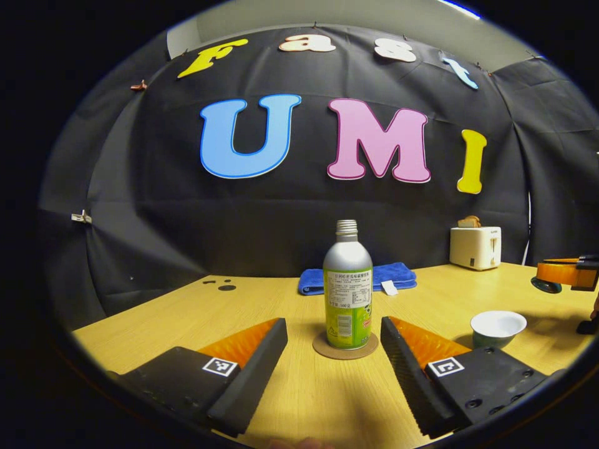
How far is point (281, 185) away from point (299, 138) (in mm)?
159

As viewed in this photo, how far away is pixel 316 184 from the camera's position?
0.54m

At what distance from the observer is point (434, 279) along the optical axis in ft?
1.45

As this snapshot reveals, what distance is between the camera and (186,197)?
56.6 centimetres

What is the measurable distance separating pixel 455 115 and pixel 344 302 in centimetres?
81.9

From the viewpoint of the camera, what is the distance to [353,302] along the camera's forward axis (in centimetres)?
20.1

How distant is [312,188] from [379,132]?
0.28m

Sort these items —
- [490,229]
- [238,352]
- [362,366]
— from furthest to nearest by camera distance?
[490,229]
[362,366]
[238,352]

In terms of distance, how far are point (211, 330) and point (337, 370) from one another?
0.710 ft

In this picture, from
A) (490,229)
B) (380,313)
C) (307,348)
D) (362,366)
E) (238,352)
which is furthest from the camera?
(490,229)

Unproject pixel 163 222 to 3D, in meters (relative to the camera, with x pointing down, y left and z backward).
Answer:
(-0.008, 0.487, -0.586)

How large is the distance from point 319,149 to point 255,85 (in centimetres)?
36.6

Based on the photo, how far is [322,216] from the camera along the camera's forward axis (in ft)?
1.81

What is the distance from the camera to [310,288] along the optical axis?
44.3 centimetres

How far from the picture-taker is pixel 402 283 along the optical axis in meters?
0.43

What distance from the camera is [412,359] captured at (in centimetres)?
6.4

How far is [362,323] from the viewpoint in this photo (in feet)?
0.66

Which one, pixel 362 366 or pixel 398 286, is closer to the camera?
pixel 362 366

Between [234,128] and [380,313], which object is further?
[234,128]

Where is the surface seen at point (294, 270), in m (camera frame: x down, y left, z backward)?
(0.155, 0.017, -0.582)

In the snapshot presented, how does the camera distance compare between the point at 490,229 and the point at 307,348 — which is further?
the point at 490,229

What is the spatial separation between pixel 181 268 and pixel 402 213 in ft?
2.51

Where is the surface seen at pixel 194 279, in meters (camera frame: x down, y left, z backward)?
(0.213, 0.377, -0.612)
